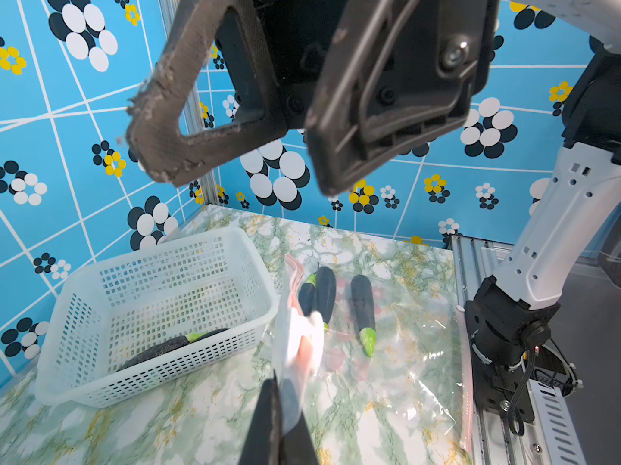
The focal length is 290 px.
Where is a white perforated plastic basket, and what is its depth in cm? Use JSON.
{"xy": [158, 302], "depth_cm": 62.8}
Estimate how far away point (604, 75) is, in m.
0.27
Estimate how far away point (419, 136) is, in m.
0.08
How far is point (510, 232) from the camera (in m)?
0.69
